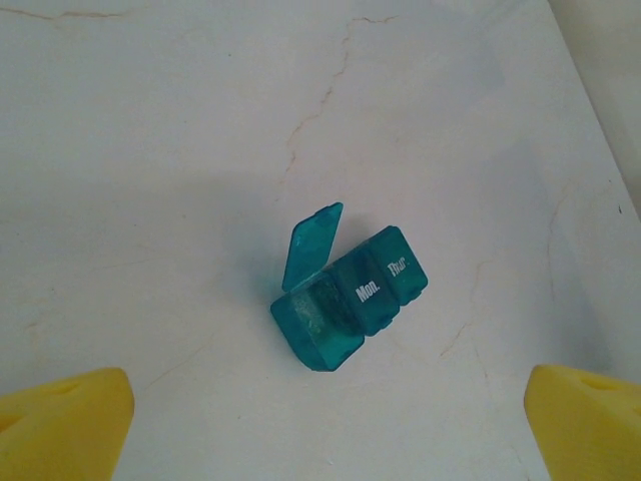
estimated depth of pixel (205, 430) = 15.5 cm.
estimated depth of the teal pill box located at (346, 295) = 18.6 cm.
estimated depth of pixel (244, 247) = 19.0 cm.
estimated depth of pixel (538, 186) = 39.1 cm.
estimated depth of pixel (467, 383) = 24.7 cm.
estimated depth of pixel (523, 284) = 31.9 cm.
